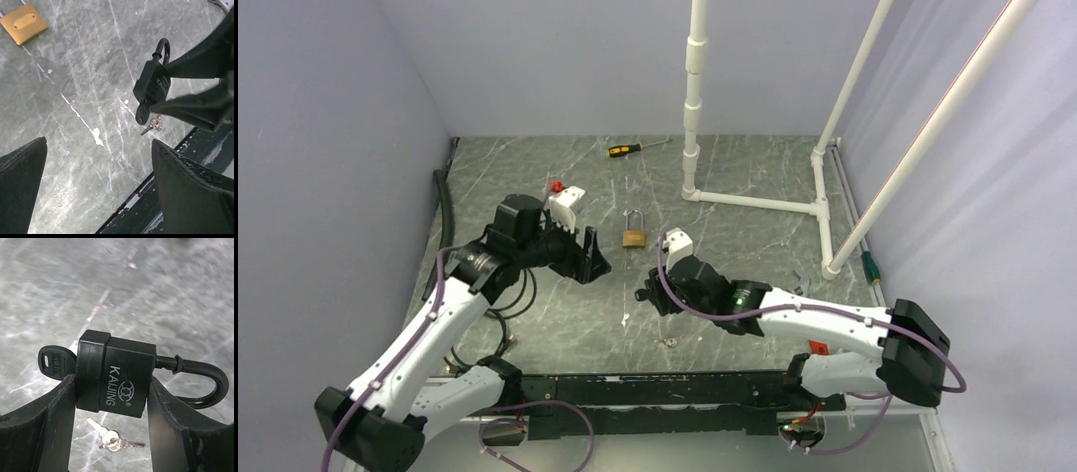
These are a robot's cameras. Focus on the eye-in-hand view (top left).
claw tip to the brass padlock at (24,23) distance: 259 mm
